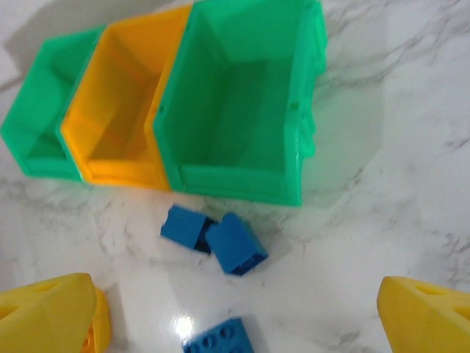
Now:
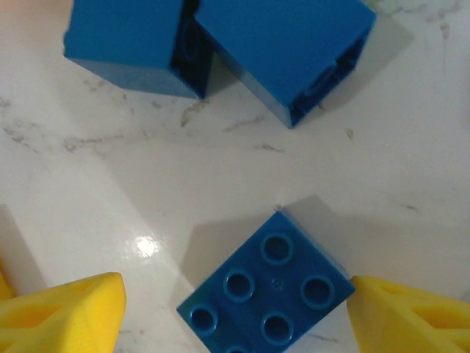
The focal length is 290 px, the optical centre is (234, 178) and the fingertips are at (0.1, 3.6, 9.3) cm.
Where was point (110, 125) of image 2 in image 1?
[171, 257]
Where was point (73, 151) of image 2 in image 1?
[153, 264]
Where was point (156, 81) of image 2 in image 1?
[190, 248]
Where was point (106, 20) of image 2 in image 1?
[176, 227]
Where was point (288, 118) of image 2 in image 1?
[235, 274]
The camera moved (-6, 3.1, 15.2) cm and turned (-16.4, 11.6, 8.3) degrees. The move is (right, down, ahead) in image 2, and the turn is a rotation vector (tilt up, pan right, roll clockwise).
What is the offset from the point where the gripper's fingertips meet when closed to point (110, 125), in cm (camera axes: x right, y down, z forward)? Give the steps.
In image 1: (171, 257)
Lens distortion: small
Without the rotation = (171, 257) rotated by (16.4, -11.6, -8.3) degrees = (116, 187)
Disparity in y = 187 - 125 = 62 px
Pixels from centre = 187 - 178 = 9 px
Depth = (focal length * move down - pixels from centre * move ahead) / disparity = (290 * 3.1 - 9 * 15.2) / 62 = (899 - 136.8) / 62 = 762.2 / 62 = 12.3 cm
Right of the camera = (x - centre x) * depth / focal length = (110 - 234) * 12.3 / 290 = -5.3 cm
Down from the camera = (y - centre y) * depth / focal length = (125 - 178) * 12.3 / 290 = -2.2 cm
Offset = (right, down, depth) - fingertips = (-5.3, -2.2, 12.3) - (0.1, 3.6, 9.3) = (-5.4, -5.8, 3.0) cm
Would the fingertips close on that exact spot? no
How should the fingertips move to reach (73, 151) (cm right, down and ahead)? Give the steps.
In image 1: (153, 264)
Lens distortion: small
Without the rotation = (153, 264) rotated by (16.4, -11.6, -8.3) degrees = (99, 197)
Disparity in y = 197 - 151 = 46 px
Pixels from centre = 197 - 178 = 19 px
Depth = (focal length * move down - pixels from centre * move ahead) / disparity = (290 * 3.1 - 19 * 15.2) / 46 = (899 - 288.8) / 46 = 610.2 / 46 = 13.3 cm
Right of the camera = (x - centre x) * depth / focal length = (73 - 234) * 13.3 / 290 = -7.4 cm
Down from the camera = (y - centre y) * depth / focal length = (151 - 178) * 13.3 / 290 = -1.2 cm
Offset = (right, down, depth) - fingertips = (-7.4, -1.2, 13.3) - (0.1, 3.6, 9.3) = (-7.5, -4.8, 4.0) cm
Would the fingertips close on that exact spot? no
